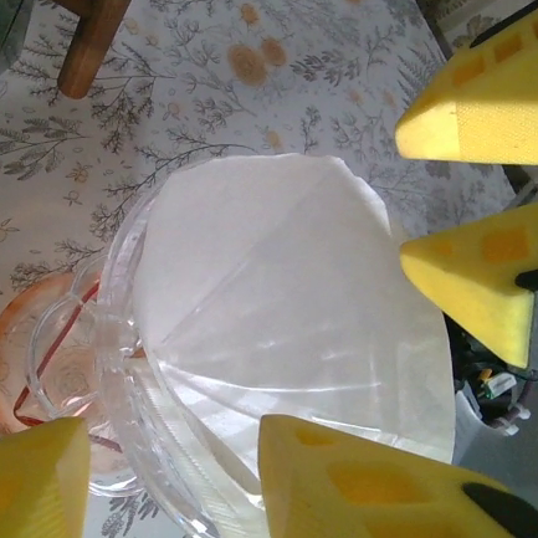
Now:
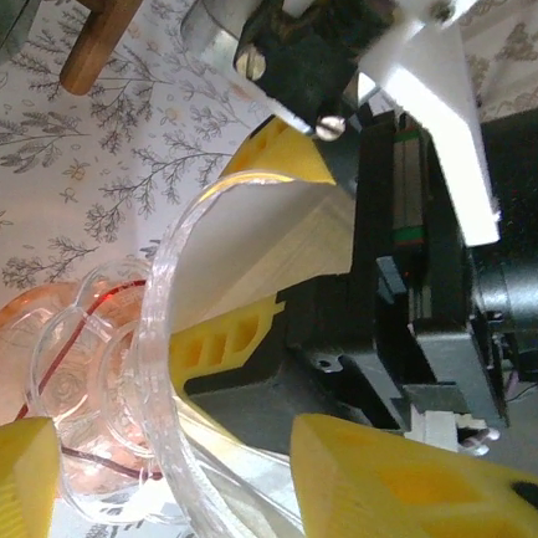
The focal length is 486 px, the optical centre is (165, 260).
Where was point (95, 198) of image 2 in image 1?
[99, 199]
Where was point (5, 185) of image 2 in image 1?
[10, 193]
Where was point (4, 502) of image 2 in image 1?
on the gripper
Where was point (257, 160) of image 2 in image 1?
moved
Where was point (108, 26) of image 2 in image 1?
[98, 31]
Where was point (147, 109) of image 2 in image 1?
[148, 106]
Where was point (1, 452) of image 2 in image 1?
on the gripper
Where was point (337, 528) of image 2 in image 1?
on the gripper
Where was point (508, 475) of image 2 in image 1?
on the gripper
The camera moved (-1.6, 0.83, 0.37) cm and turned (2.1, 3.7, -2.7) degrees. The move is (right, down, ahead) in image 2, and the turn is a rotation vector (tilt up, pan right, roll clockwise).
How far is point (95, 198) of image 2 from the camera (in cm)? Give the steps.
In image 1: (99, 199)
Lens distortion: small
Corrected for the turn = (99, 199) rotated by (-2.1, -3.7, 2.7) degrees = (70, 213)
Parallax in x = 70 - 95 = -25 px
Pixels from centre = 70 - 165 = -95 px
Depth = (focal length × move right - pixels from centre × move ahead) / parallax = (486 × (-1.6) - (-95) × 0.37) / (-25) = (-777.6 - (-35.15)) / (-25) = -742.45 / (-25) = 29.7 cm
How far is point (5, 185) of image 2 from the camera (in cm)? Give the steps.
In image 1: (10, 193)
Lens distortion: small
Corrected for the turn = (10, 193) rotated by (-2.1, -3.7, 2.7) degrees = (-22, 202)
Parallax in x = -22 - 5 = -27 px
Pixels from centre = -22 - 165 = -187 px
Depth = (focal length × move right - pixels from centre × move ahead) / parallax = (486 × (-1.6) - (-187) × 0.37) / (-27) = (-777.6 - (-69.19)) / (-27) = -708.41 / (-27) = 26.2 cm
